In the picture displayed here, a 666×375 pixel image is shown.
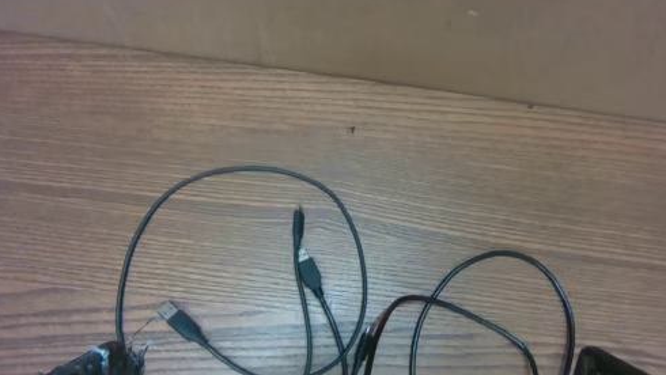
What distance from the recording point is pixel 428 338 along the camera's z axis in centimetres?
38.4

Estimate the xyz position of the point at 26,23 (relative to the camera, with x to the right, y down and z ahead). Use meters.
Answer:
(-0.317, -0.170, 0.483)

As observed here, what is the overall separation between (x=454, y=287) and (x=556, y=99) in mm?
241

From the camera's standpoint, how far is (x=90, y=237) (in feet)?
1.357

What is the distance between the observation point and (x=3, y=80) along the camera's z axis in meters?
0.475

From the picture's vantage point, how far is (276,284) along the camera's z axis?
400mm

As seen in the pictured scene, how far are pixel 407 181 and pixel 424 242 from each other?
65 mm

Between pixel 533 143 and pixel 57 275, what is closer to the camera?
pixel 57 275

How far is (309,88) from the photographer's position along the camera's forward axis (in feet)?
1.583

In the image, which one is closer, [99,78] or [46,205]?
[46,205]

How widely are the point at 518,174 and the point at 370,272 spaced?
18.8cm

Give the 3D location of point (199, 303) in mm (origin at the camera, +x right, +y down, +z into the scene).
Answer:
(-117, 103, 393)

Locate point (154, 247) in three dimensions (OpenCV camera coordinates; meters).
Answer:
(-0.163, 0.056, 0.411)

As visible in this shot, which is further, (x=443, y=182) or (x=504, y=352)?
(x=443, y=182)

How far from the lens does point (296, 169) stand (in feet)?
1.461

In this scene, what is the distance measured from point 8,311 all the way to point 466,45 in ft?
1.554

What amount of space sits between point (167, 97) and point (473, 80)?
12.66 inches

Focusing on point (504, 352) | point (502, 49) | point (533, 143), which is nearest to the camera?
point (504, 352)

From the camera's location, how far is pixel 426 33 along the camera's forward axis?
0.415 m

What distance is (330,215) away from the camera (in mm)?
427

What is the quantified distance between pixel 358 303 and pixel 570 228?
0.227m

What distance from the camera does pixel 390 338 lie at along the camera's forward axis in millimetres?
384

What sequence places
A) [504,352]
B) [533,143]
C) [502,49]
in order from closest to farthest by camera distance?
[504,352] < [502,49] < [533,143]
